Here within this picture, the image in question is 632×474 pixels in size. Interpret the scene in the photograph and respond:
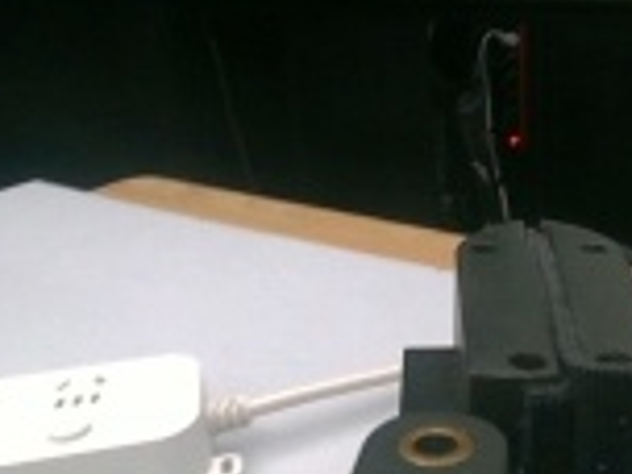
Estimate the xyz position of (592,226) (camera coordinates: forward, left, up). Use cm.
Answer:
(231.8, -73.5, 2.8)

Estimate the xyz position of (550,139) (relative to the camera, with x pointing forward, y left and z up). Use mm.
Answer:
(2334, -626, 259)

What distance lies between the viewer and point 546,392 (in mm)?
76

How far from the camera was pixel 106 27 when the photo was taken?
143.9cm

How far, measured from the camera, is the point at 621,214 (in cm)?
224.7

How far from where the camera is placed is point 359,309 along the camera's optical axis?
19.52 inches

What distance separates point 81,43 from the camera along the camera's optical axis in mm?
1394

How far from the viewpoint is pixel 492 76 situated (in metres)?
2.256

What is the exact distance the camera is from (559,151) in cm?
232.5

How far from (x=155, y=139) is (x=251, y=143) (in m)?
0.276

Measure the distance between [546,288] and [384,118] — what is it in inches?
66.16

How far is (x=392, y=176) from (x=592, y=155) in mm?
732

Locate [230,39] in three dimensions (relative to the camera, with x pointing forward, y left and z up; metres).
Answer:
(1.697, 0.148, 0.363)

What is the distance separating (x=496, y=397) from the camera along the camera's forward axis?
7.7 cm

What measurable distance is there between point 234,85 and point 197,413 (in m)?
1.425

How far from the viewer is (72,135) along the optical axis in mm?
1397
